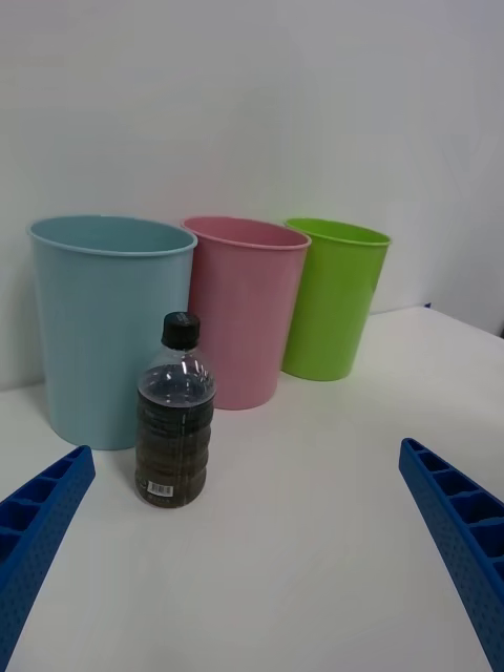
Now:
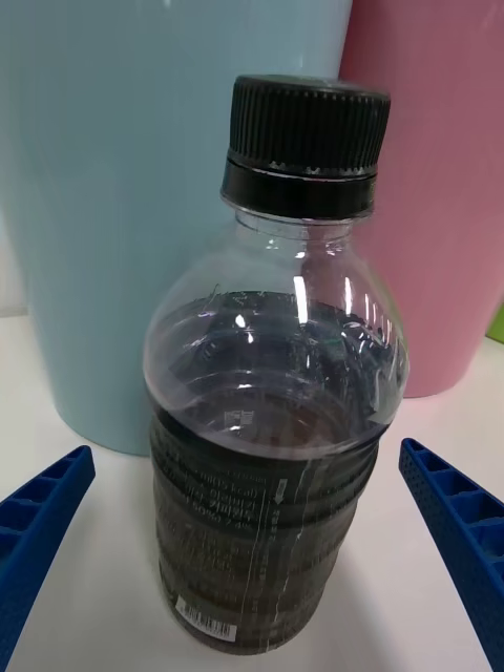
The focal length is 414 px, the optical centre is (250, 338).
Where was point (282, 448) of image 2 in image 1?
[182, 404]
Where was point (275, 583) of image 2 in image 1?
[185, 459]
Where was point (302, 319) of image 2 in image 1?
[185, 372]
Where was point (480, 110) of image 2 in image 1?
[248, 282]
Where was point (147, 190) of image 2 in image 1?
[123, 329]
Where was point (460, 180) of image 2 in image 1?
[247, 306]
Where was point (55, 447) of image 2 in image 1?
[64, 451]
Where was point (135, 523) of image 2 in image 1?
[118, 475]
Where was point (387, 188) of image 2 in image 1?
[218, 310]
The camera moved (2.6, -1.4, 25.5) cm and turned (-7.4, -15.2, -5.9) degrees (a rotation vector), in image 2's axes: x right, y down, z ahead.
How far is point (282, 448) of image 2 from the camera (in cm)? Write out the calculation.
Same point in image 1: (182, 404)
Lens distortion: small
Corrected for the turn = (182, 404) rotated by (7.4, 15.2, 5.9) degrees = (289, 348)
Parallax in y = 348 − 448 = -100 px
Pixels from centre = 348 − 338 = 10 px
Depth = (focal length × move down − pixels from centre × move ahead) / parallax = (414 × (-1.4) − 10 × 25.5) / (-100) = (-579.6 − 255) / (-100) = -834.6 / (-100) = 8.3 cm
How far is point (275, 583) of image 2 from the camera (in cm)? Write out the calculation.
Same point in image 1: (185, 459)
Lens distortion: small
Corrected for the turn = (185, 459) rotated by (7.4, 15.2, 5.9) degrees = (287, 400)
Parallax in y = 400 − 583 = -183 px
Pixels from centre = 400 − 338 = 62 px
Depth = (focal length × move down − pixels from centre × move ahead) / parallax = (414 × (-1.4) − 62 × 25.5) / (-183) = (-579.6 − 1581) / (-183) = -2160.6 / (-183) = 11.8 cm
